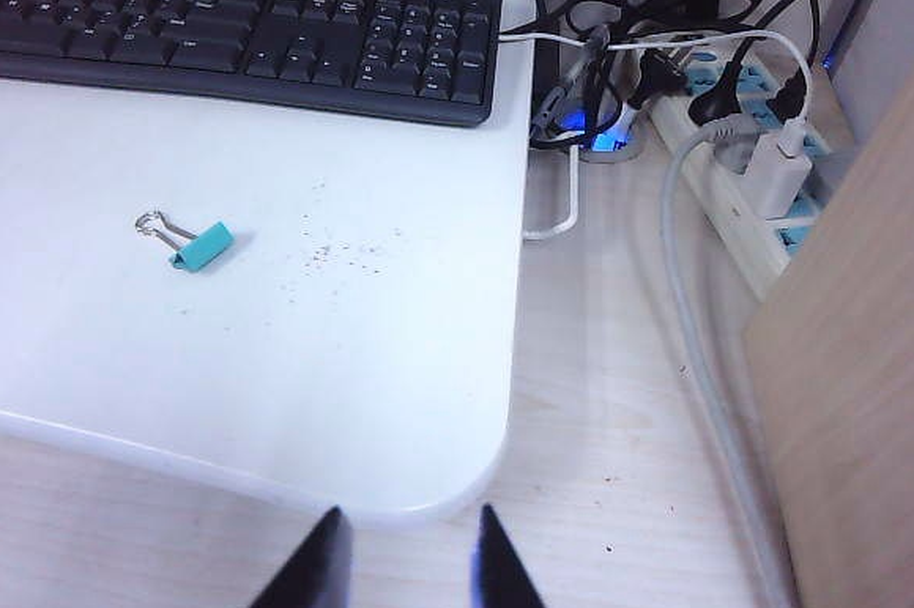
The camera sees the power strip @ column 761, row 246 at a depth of 43.1cm.
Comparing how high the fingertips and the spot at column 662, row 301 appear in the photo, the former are lower.
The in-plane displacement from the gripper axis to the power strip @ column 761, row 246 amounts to 16.8cm right and 14.8cm down.
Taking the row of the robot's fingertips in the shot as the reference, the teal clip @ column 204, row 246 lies above it.
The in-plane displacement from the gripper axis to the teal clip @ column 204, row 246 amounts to 12.7cm left and 9.7cm down.
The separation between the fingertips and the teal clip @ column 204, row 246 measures 27.0cm.
